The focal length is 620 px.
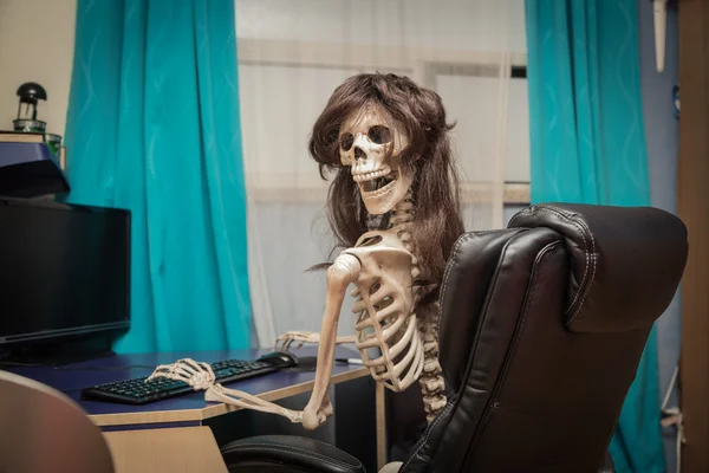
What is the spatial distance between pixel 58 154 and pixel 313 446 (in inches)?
53.8

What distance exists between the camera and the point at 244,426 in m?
2.06

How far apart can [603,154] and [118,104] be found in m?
1.79

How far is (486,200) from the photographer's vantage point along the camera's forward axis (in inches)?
92.8

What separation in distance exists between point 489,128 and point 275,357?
127 centimetres

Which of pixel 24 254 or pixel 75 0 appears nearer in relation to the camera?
pixel 24 254

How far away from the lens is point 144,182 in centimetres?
209

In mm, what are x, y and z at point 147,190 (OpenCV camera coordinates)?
(-685, -150, 2053)

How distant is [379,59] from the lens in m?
2.32

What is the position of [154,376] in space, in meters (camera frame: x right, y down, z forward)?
(-0.44, 0.31, 1.37)

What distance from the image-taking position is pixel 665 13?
8.24 ft

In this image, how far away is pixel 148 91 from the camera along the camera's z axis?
2064mm

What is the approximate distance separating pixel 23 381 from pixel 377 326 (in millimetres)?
969

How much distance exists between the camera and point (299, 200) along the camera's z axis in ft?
7.36

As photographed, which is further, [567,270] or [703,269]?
[703,269]

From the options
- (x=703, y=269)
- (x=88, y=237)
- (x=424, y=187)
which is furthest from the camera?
(x=703, y=269)

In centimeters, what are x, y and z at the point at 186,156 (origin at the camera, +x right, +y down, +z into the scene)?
(-57, -27, 210)

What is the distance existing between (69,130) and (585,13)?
1.92 m

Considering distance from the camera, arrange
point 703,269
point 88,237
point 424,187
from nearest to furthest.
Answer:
1. point 424,187
2. point 88,237
3. point 703,269

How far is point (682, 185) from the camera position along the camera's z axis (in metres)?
2.39

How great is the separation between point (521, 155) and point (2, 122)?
1.87m

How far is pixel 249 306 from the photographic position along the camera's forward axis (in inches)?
84.8

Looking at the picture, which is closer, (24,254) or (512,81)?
(24,254)
